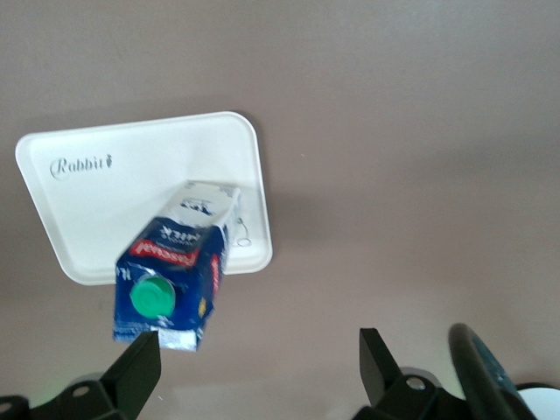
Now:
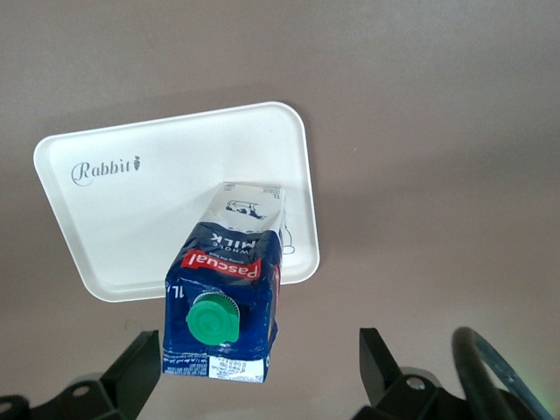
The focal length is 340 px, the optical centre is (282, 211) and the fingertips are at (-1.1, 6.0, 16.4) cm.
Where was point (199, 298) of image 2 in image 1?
[141, 280]
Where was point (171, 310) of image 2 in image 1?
[120, 289]
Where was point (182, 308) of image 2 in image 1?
[129, 288]
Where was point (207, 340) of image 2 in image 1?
[147, 314]
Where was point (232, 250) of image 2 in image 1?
[178, 242]
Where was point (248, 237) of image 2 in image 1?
[194, 231]
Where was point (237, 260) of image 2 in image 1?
[180, 250]
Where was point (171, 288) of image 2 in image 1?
[120, 272]
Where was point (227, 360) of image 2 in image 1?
[165, 331]
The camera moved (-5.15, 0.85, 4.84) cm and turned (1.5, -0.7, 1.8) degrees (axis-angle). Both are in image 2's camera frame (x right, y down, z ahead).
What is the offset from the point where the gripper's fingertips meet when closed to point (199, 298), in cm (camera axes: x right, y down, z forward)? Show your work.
In image 1: (141, 280)
Lens distortion: small
With the camera's turn undone = (141, 280) rotated by (-1.5, 0.7, -1.8) degrees = (147, 293)
Shift in x = 147 - 199 = -52 px
Pixels from centre = 147 - 282 = -135 px
Depth = (focal length * move right - pixels from centre * move ahead) / shift = (340 * (-5.15) - (-135) * 4.84) / (-52) = (-1751 - (-653.4)) / (-52) = -1097.6 / (-52) = 21.1 cm
Right of the camera = (x - centre x) * depth / focal length = (199 - 282) * 21.1 / 340 = -5.2 cm
Down from the camera = (y - centre y) * depth / focal length = (298 - 211) * 21.1 / 340 = 5.4 cm
From the fingertips = (right, down, depth) - fingertips = (-5.2, 5.4, 21.1) - (-1.1, 6.0, 16.4) = (-4.1, -0.6, 4.7) cm
Between the fingers? no
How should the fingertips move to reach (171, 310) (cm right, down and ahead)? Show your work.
In image 1: (120, 289)
Lens distortion: small
With the camera's turn undone = (120, 289) rotated by (-1.5, 0.7, -1.8) degrees = (127, 303)
Shift in x = 127 - 171 = -44 px
Pixels from centre = 127 - 282 = -155 px
Depth = (focal length * move right - pixels from centre * move ahead) / shift = (340 * (-5.15) - (-155) * 4.84) / (-44) = (-1751 - (-750.2)) / (-44) = -1000.8 / (-44) = 22.7 cm
Right of the camera = (x - centre x) * depth / focal length = (171 - 282) * 22.7 / 340 = -7.4 cm
Down from the camera = (y - centre y) * depth / focal length = (310 - 211) * 22.7 / 340 = 6.6 cm
From the fingertips = (right, down, depth) - fingertips = (-7.4, 6.6, 22.7) - (-1.1, 6.0, 16.4) = (-6.3, 0.6, 6.3) cm
Between the fingers? no
